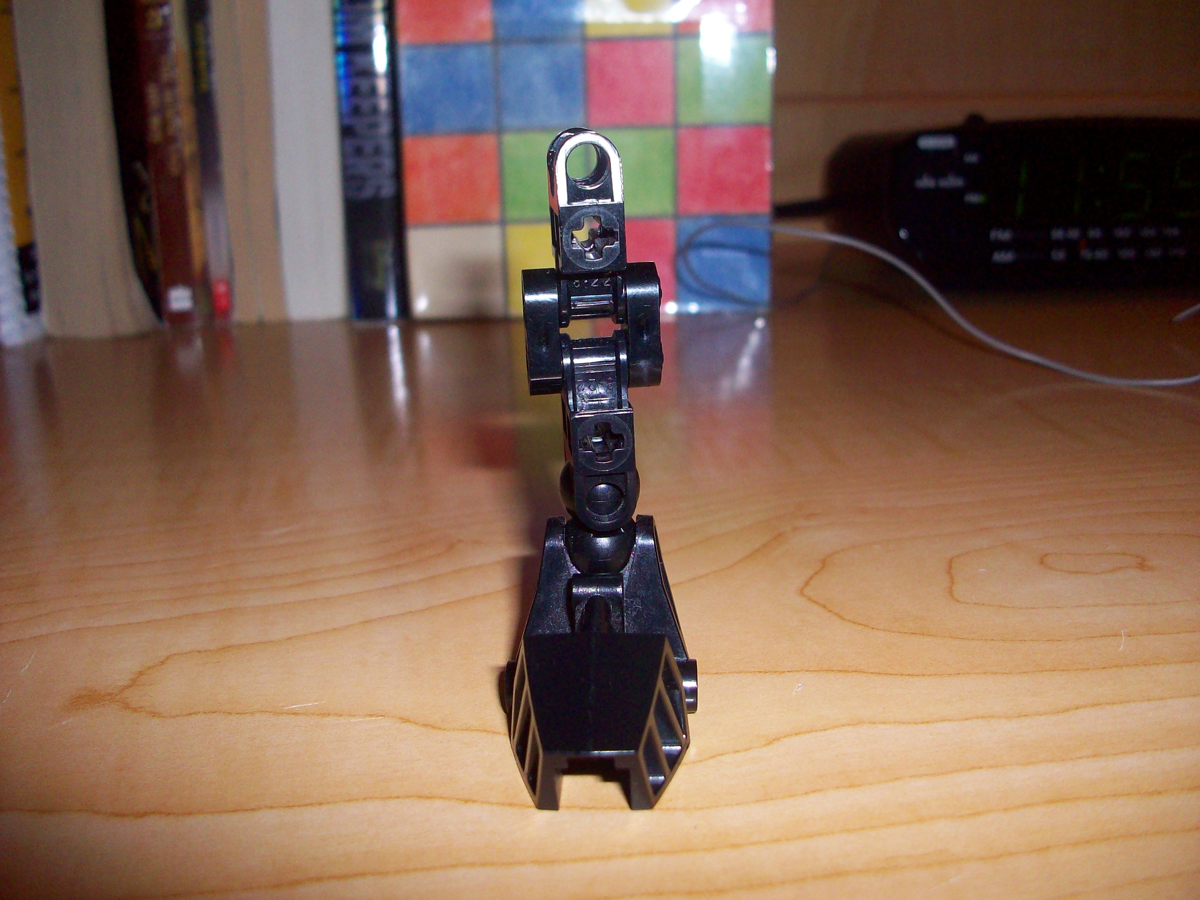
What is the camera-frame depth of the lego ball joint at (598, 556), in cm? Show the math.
Edge pixels: (602, 136), (602, 767)
Physical size across the line of sight ~ 8.0 cm
Size in the image = 767 - 136 = 631 px
Focal length ~ 1180 px
Distance from the camera = focal length * physical size / size in the image = 1180 * 8.0 / 631 = 15.0 cm
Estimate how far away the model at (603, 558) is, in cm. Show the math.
Edge pixels: (554, 138), (554, 810)
Physical size across the line of sight ~ 8.5 cm
Size in the image = 810 - 138 = 672 px
Distance from the camera = focal length * physical size / size in the image = 1180 * 8.5 / 672 = 14.9 cm
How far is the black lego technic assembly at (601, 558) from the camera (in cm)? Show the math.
Edge pixels: (558, 136), (554, 811)
Physical size across the line of sight ~ 8.5 cm
Size in the image = sqrt((558 - 554)**2 + (811 - 136)**2) = 675 px
Distance from the camera = focal length * physical size / size in the image = 1180 * 8.5 / 675 = 14.9 cm
